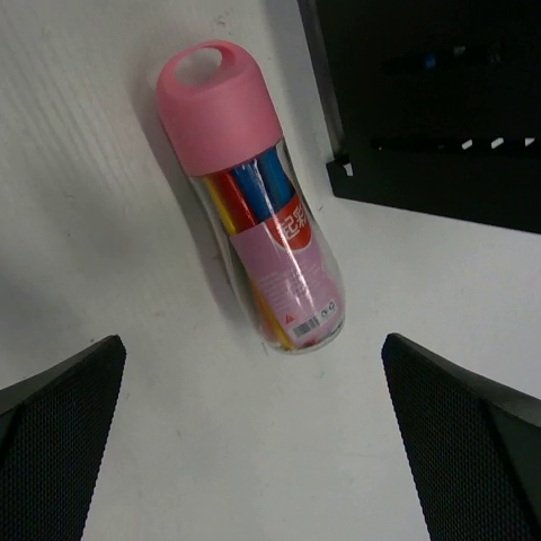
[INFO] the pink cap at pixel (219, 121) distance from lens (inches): 6
